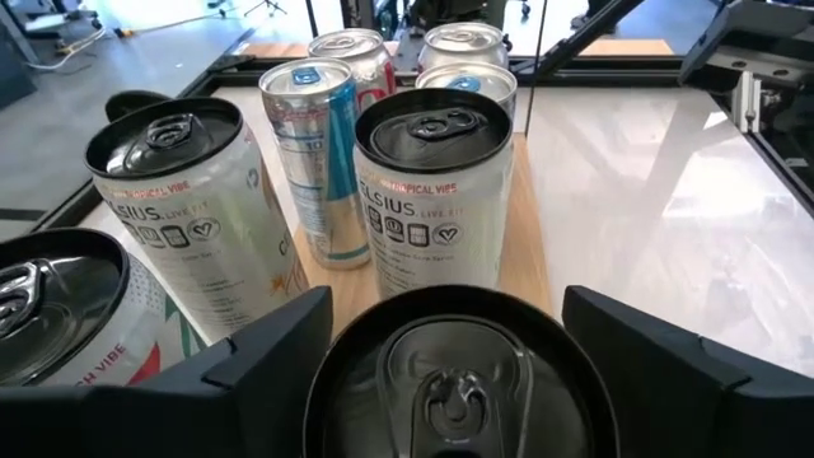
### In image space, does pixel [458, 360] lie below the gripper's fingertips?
Yes.

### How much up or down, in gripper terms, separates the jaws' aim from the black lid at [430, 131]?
1.5 in up.

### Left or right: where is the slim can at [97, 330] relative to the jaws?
Left.

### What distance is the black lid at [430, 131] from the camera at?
5.9 in.

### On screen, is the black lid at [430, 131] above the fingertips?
Yes.

